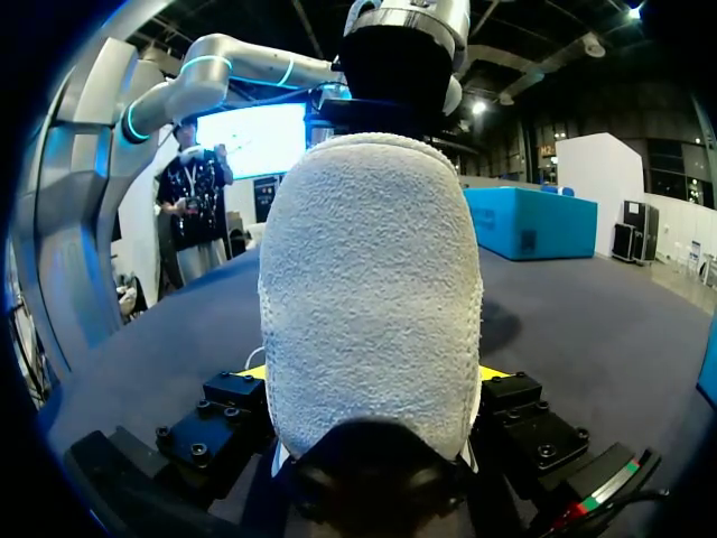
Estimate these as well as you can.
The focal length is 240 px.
Q: Which is nearer in depth, the spot at pixel (250, 226) or the spot at pixel (211, 395)?
A: the spot at pixel (250, 226)
B: the spot at pixel (211, 395)
A: B
Q: What's the depth to the spot at pixel (552, 176)?
A: 8.8 m
B: 4.2 m
A: B
Q: Between the spot at pixel (447, 172) and the spot at pixel (520, 100), which is nearer the lens?
A: the spot at pixel (447, 172)
B: the spot at pixel (520, 100)
A: A
Q: How much distance separates the camera from the spot at pixel (547, 155)?
A: 1.7 m
B: 6.6 m
C: 4.2 m
D: 2.6 m
A: C
Q: Give the 3D distance separating the spot at pixel (250, 226) and the spot at pixel (520, 100).
A: 7.3 m
B: 11.1 m
A: A
Q: So how far away from us is the spot at pixel (533, 121) in this picture?
A: 4.2 m
B: 12.7 m
C: 7.3 m
D: 2.4 m
A: A
Q: I need the actual distance from the spot at pixel (547, 155) to the spot at pixel (552, 176), not the on-screen one.
A: 0.6 m
B: 2.6 m
C: 1.3 m
D: 0.3 m
A: A
